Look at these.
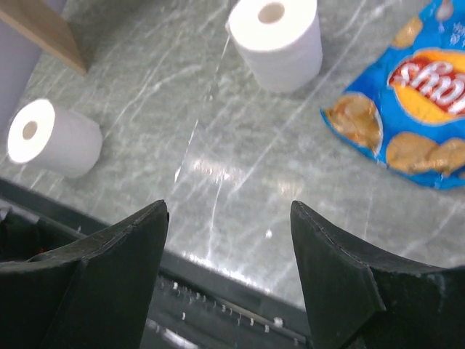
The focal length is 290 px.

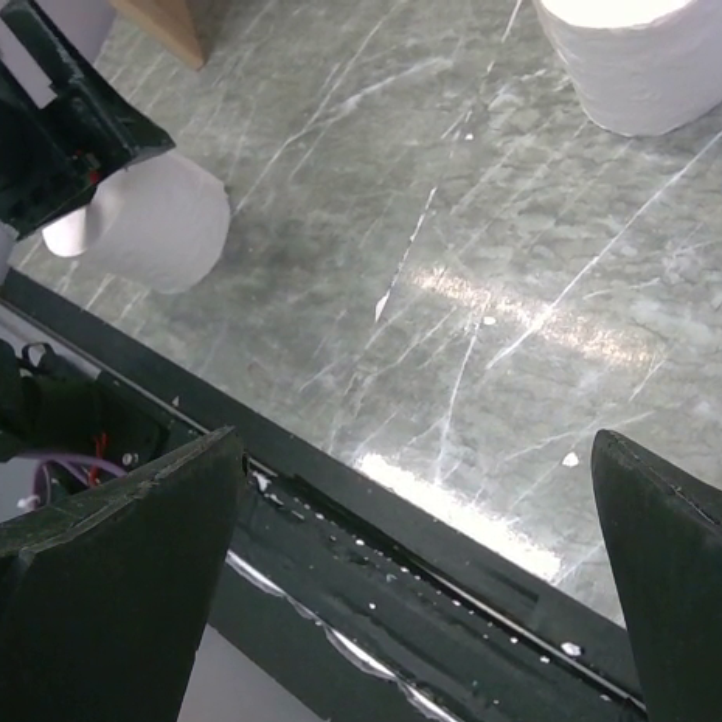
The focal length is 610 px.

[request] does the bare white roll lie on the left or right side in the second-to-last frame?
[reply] left
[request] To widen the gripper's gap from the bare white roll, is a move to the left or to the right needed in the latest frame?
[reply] left
